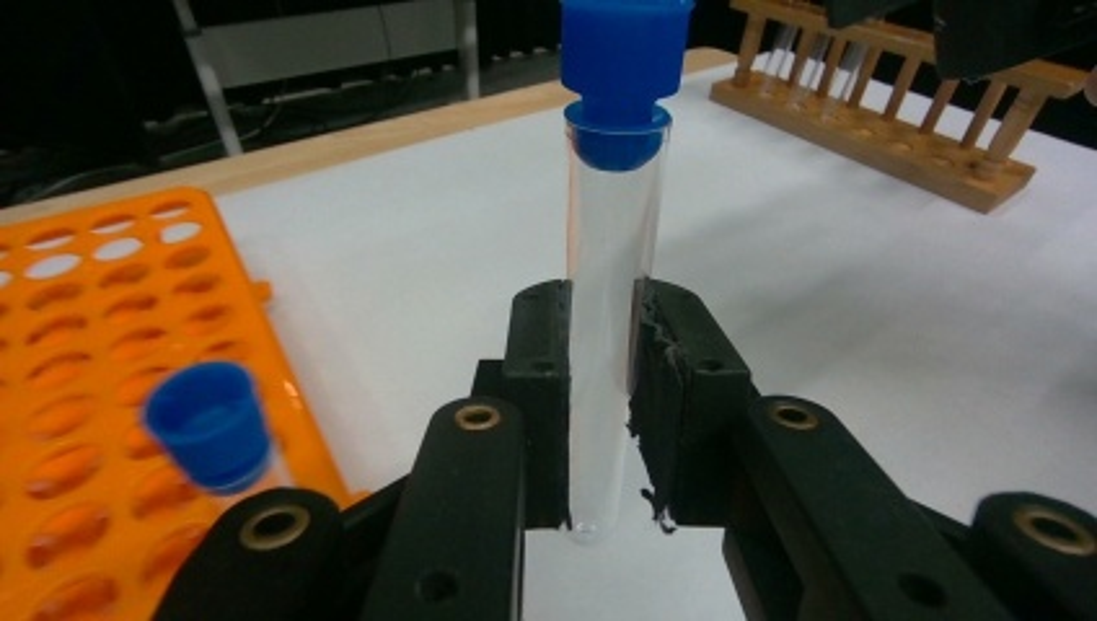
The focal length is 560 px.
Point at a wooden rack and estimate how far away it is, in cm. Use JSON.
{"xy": [798, 102], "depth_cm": 47.1}
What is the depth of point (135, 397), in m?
0.178
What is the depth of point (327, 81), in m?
2.019
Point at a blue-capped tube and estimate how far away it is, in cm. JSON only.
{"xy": [622, 45], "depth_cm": 5.9}
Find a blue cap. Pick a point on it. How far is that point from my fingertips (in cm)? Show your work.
Where the fingertips would meet: at (596, 349), depth ≈ 11.4 cm
Blue cap: at (203, 412), depth ≈ 9.0 cm
Forward = object depth - fingertip depth = 9.0 - 11.4 = -2.4 cm
Right of the fingertips ≈ -6.5 cm
Down from the fingertips ≈ 0.9 cm
Total distance = sqrt(forward^2 + right^2 + down^2) = sqrt((-2.4)^2 + (-6.5)^2 + 0.9^2) = 7.0 cm
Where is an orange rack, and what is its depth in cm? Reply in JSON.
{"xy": [130, 298], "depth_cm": 21.1}
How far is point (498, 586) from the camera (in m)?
0.048
